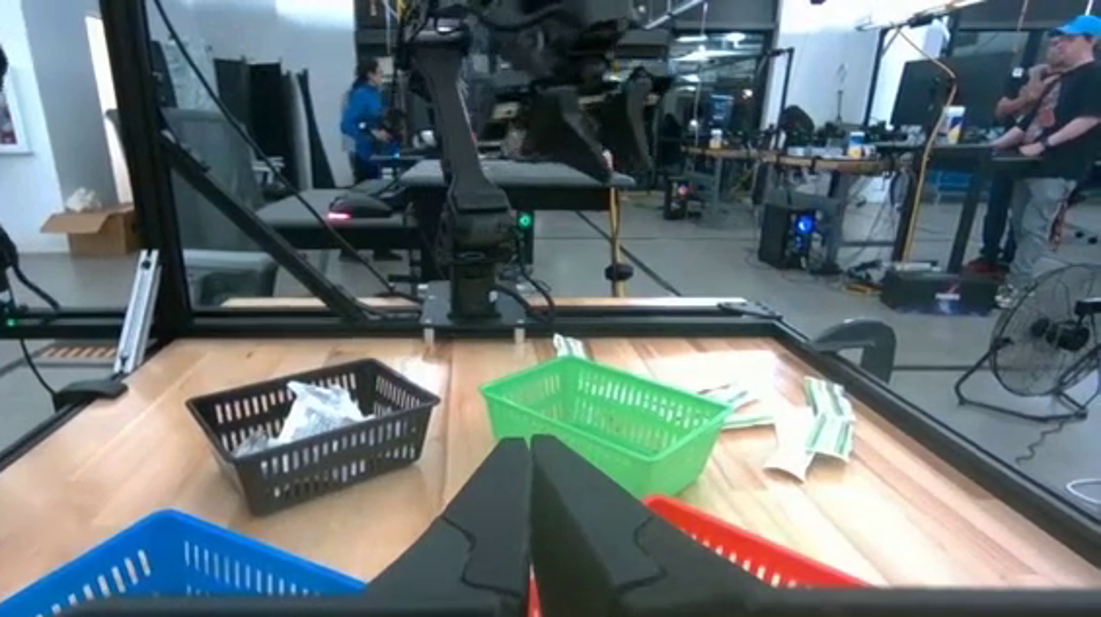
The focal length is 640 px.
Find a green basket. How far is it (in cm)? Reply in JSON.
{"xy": [644, 427], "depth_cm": 50.1}
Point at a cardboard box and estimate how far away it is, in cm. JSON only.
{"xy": [102, 234], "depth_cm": 399.5}
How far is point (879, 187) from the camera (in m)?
3.692
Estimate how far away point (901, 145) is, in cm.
333.5
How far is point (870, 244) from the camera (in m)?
3.611
